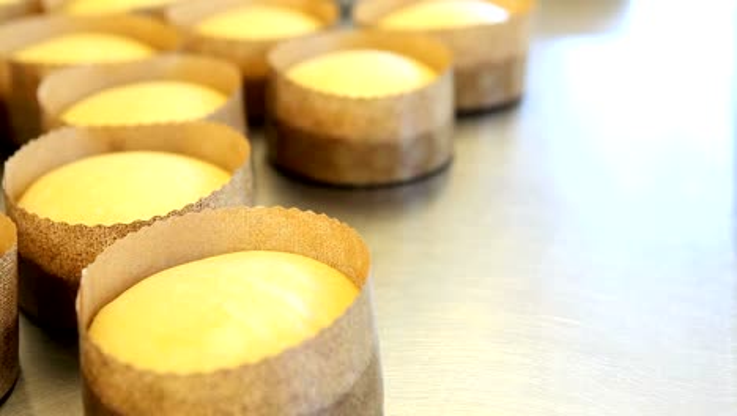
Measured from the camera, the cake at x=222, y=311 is thirty-three inches away.
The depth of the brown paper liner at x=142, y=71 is forty-seven inches.
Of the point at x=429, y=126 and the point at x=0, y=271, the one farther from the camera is the point at x=429, y=126.
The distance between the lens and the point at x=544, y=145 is forty-nine inches.
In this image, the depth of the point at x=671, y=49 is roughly fifty-six inches.
